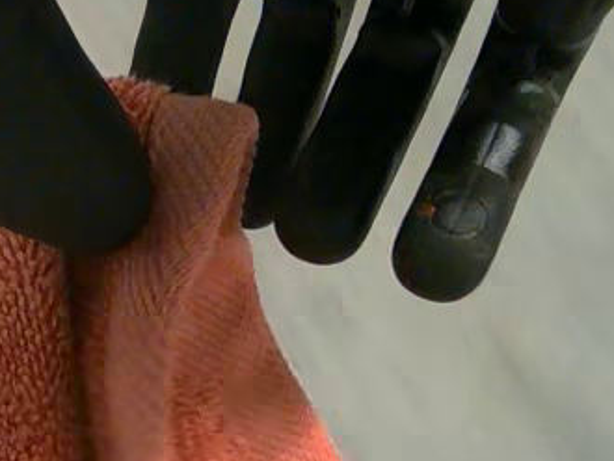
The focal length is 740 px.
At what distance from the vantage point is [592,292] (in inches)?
21.89

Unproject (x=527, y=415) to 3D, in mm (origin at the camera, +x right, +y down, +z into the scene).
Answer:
(165, 141, 569)

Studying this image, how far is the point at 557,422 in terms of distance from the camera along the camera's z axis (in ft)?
1.847

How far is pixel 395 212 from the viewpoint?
594 millimetres

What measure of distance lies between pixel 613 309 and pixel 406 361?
0.153m

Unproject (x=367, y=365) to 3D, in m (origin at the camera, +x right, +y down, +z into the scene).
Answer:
(0.048, 0.110, 0.601)

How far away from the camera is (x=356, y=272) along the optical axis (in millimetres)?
603

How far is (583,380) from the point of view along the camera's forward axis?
55.8 cm

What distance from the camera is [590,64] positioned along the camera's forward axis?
556mm

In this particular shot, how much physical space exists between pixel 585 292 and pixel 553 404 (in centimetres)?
8.6

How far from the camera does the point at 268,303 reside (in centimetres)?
62.1

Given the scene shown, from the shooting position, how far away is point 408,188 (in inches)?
23.27

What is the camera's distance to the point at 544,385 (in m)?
0.565

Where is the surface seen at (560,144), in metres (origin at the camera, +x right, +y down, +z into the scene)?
(0.182, -0.062, 0.562)
